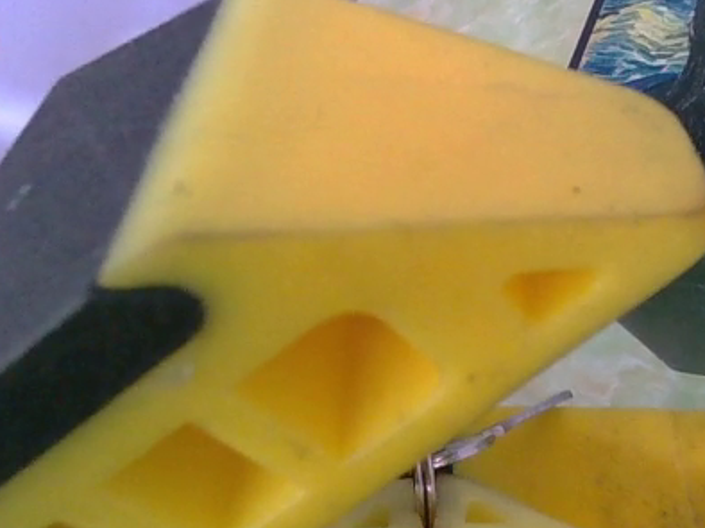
Comparing how far point x=36, y=102 and point x=630, y=233 are from the camera, the farther is point x=36, y=102.
Point x=149, y=15 and point x=36, y=102 sit about 120 mm from each other.
Of point x=484, y=446 and point x=206, y=79, the camera is closer to point x=206, y=79.
